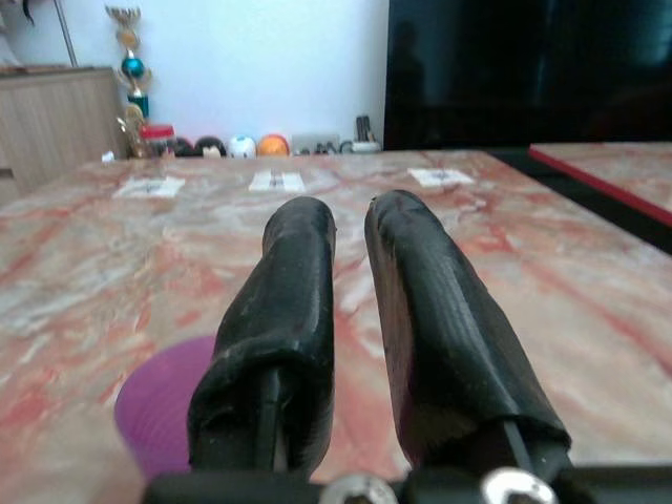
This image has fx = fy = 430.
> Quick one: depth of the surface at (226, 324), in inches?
2.7 inches
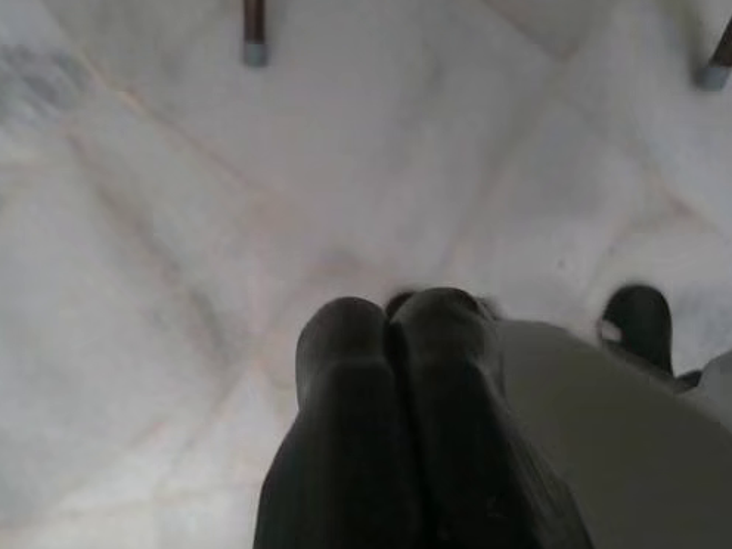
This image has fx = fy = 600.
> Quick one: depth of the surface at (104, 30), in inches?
22.8 inches
